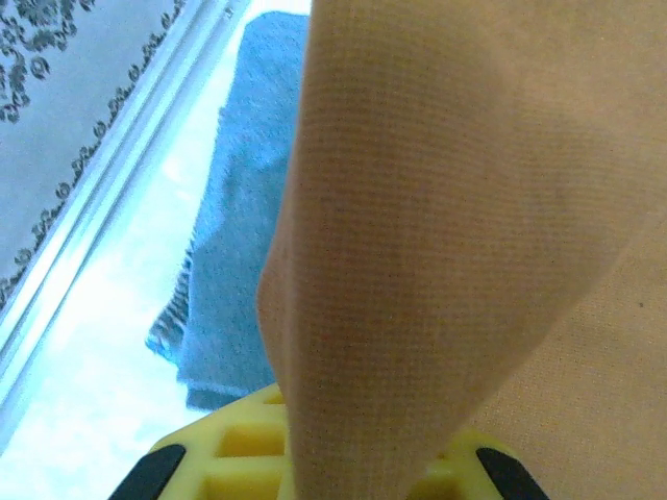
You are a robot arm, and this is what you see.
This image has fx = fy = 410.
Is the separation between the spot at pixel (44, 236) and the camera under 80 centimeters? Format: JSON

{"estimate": true}

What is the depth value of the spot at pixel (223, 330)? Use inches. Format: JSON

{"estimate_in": 8.4}

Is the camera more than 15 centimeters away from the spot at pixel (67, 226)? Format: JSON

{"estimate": true}

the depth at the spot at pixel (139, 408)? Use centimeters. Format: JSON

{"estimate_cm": 26.2}

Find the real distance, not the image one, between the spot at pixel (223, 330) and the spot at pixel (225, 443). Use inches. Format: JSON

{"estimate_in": 5.9}

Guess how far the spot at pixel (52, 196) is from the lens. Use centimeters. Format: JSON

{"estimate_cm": 31.9}

